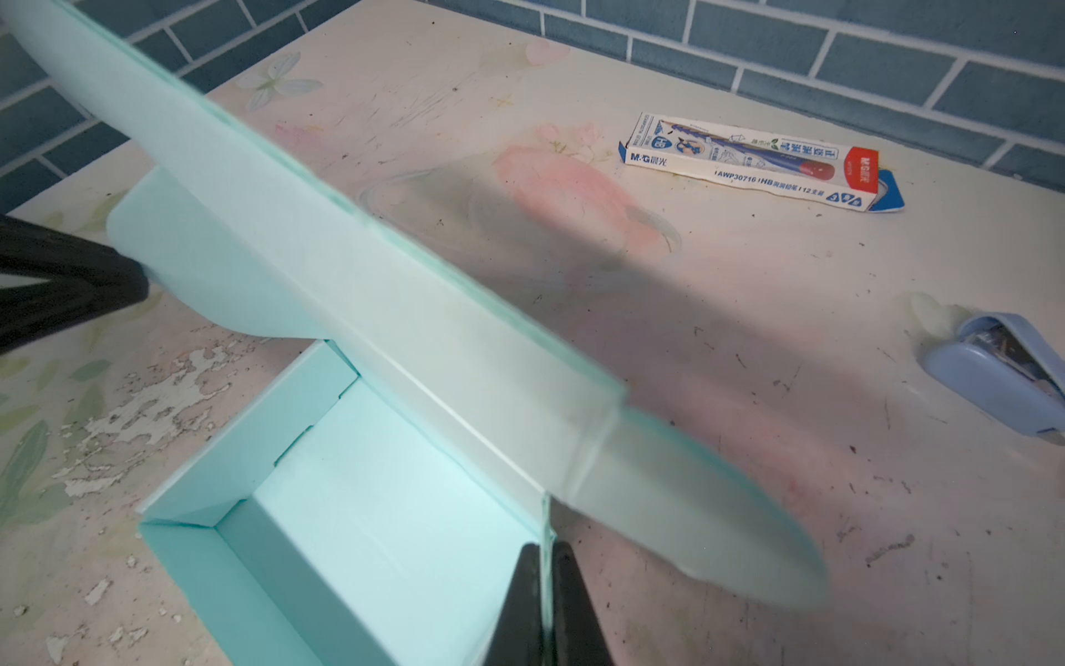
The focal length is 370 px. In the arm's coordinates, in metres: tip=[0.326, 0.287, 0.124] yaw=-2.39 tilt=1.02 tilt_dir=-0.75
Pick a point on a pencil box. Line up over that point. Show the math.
Pencil box: pixel (760, 164)
Spot straight below the gripper: (560, 578)
Gap right in the image ≈ 0.165 m
Gap up in the image ≈ 0.258 m
Image right, in the arm's axes = (cos(yaw), sin(yaw)) = (cos(-2.39), sin(-2.39)) = (-0.731, -0.683)
Image up, in the arm's axes = (-sin(yaw), cos(yaw)) = (0.683, -0.731)
Move = gap right × image right + gap up × image up = 0.165 × (-0.731, -0.683) + 0.258 × (0.683, -0.731) = (0.056, -0.301) m
New position = tip + move = (0.326, 0.287) + (0.056, -0.301) = (0.382, -0.014) m
Length of the move = √(0.056² + (-0.301)²) = 0.306 m
Lined up before moving (within 0.02 m)? 0.306 ≥ 0.02, so no
